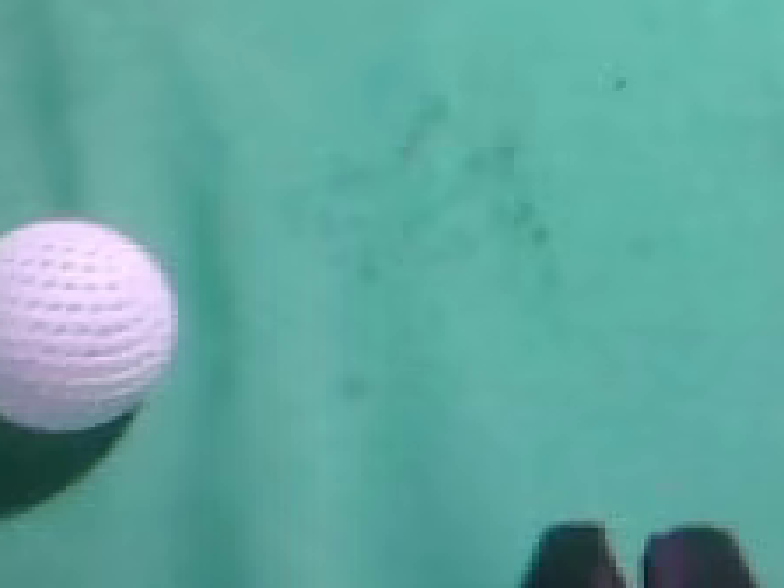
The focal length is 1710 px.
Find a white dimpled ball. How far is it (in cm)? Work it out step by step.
Pixel: (61, 306)
Endpoints: (66, 222), (66, 428)
Apparent size = 428 - 222 = 206 px
Real size: about 3.7 cm
Distance = focal length * real size / apparent size = 1710 * 3.7 / 206 = 30.7 cm
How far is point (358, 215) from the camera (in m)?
0.355
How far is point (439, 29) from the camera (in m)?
0.382
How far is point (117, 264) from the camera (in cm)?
31.2
